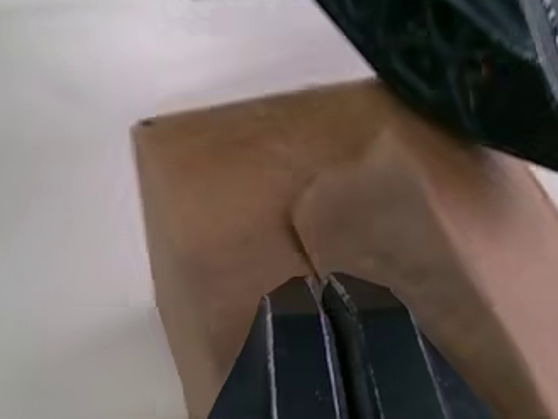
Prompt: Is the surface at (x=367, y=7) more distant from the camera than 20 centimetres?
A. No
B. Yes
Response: A

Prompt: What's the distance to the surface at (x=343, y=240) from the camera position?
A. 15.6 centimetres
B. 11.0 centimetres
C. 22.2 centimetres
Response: B

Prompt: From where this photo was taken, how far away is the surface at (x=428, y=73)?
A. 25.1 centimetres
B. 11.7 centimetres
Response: B

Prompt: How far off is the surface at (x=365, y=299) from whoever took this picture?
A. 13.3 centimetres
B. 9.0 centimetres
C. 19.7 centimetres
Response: B

